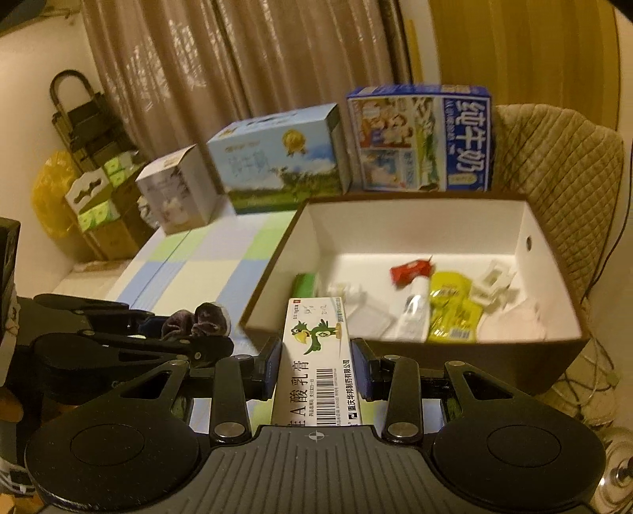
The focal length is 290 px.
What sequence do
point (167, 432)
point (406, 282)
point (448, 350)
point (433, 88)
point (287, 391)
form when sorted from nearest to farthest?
point (167, 432), point (287, 391), point (448, 350), point (406, 282), point (433, 88)

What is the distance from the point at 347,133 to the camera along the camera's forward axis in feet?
2.102

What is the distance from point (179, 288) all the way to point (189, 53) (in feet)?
4.683

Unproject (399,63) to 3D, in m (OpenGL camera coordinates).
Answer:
(0.379, 0.954, -1.057)

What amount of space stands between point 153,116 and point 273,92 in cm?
81.9

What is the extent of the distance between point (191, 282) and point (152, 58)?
5.161ft

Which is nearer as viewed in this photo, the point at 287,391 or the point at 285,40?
the point at 287,391

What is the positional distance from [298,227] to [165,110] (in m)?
1.634

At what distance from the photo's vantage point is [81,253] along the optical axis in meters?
1.367

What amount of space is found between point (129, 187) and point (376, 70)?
1.269 metres

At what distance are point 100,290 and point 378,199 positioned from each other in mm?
1340

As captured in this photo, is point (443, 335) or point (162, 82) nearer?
point (443, 335)

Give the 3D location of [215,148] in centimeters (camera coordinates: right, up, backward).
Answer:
(-21.8, 27.4, -57.9)

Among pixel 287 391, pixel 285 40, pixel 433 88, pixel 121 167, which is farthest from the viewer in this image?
pixel 121 167

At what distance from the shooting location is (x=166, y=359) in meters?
0.151

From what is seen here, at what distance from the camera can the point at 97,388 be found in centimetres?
10.5

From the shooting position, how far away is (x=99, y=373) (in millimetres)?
106

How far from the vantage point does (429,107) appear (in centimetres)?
45.3

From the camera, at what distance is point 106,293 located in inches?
43.62

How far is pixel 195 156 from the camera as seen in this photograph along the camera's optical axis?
0.666 meters

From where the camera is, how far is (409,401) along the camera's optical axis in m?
0.069

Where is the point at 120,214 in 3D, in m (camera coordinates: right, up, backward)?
(-0.874, 0.267, -1.096)

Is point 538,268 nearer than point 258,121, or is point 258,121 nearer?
point 538,268
